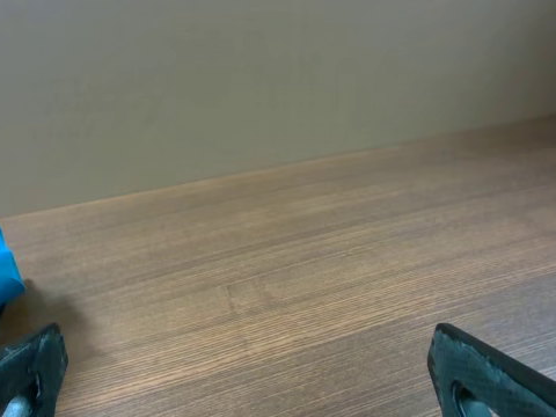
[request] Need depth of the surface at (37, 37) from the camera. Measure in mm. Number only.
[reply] 447
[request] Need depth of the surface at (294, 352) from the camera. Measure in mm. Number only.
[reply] 310
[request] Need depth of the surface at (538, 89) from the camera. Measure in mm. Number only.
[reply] 779
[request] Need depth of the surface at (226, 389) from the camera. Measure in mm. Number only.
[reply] 280
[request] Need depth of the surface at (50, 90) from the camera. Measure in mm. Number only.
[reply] 480
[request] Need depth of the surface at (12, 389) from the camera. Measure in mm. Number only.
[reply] 71
